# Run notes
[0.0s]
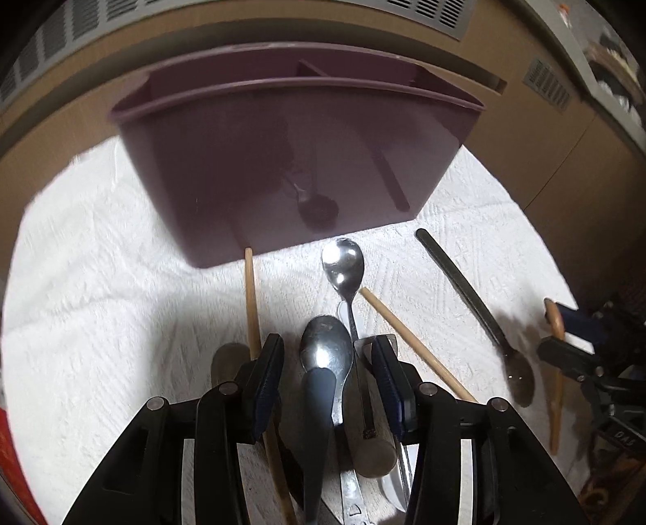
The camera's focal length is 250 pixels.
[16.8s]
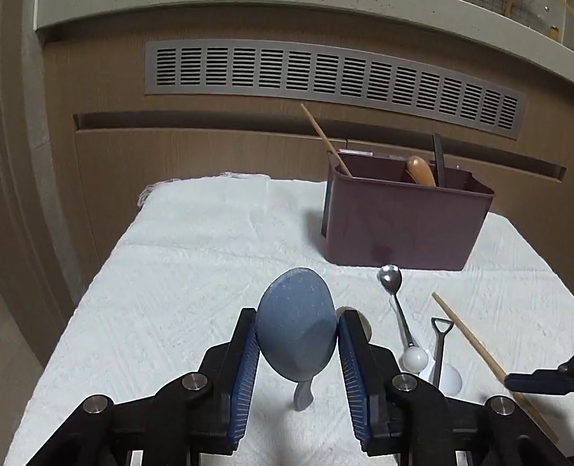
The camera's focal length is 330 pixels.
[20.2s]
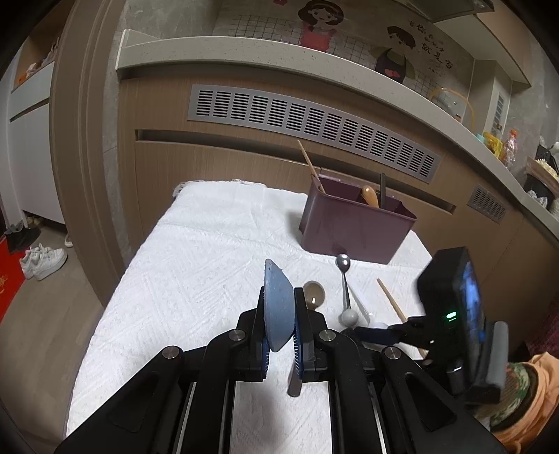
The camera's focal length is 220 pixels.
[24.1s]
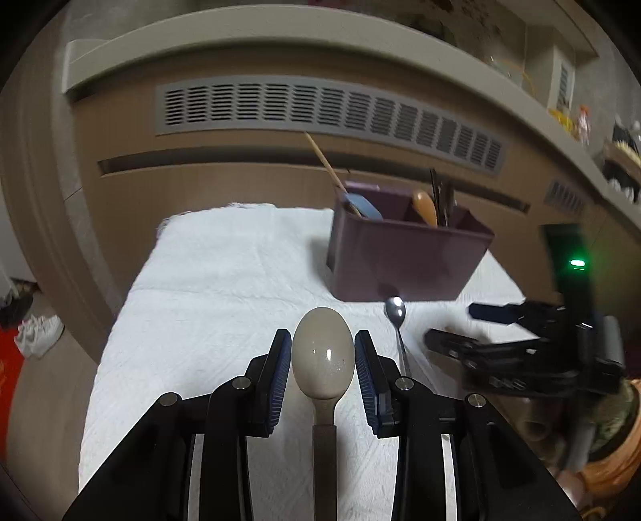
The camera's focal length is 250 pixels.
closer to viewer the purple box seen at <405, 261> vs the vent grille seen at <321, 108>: purple box
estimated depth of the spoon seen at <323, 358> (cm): 13
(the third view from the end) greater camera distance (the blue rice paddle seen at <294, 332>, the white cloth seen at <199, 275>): white cloth
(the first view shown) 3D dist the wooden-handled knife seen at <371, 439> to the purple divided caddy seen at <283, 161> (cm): 14
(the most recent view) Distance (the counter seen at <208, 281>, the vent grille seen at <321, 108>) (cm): 27
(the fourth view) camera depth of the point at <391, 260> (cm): 24
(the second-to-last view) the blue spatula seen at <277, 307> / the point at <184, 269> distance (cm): 21
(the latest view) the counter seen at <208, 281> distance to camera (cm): 26
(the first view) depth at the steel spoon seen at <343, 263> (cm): 15
